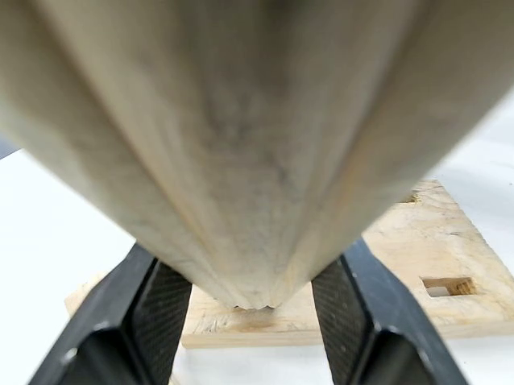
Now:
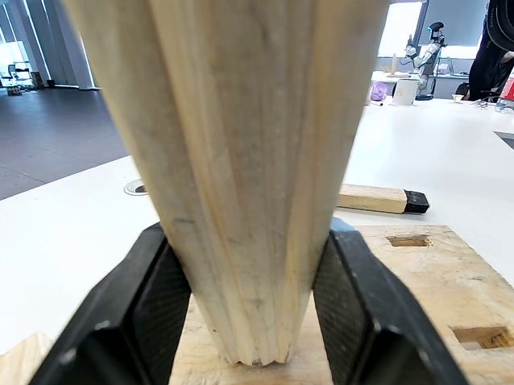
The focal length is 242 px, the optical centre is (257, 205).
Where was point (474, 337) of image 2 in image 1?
[441, 284]
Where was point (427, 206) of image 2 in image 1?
hidden
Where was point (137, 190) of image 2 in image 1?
hidden
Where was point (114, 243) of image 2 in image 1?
hidden
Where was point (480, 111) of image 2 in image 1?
hidden
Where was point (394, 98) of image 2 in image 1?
hidden
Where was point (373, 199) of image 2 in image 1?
hidden
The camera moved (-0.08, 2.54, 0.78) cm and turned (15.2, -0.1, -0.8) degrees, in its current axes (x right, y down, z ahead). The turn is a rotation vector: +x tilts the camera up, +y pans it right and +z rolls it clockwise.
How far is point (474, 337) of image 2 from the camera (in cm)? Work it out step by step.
Same point in image 1: (441, 284)
Lens distortion: small
Without the rotation = (441, 284) rotated by (-15.2, 0.1, 0.8) degrees = (466, 367)
Shift in y = 367 − 337 = 30 px
Pixels from centre = 367 − 205 = 162 px
Depth = (focal length × move down − pixels from centre × move ahead) ÷ shift = (242 × 2.54 − 162 × 0.78) ÷ 30 = (614.68 − 126.36) ÷ 30 = 488.32 ÷ 30 = 16.3 cm
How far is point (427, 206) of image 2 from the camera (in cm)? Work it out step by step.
Same point in image 1: hidden, so can't triangulate
Depth ≈ 29.2 cm
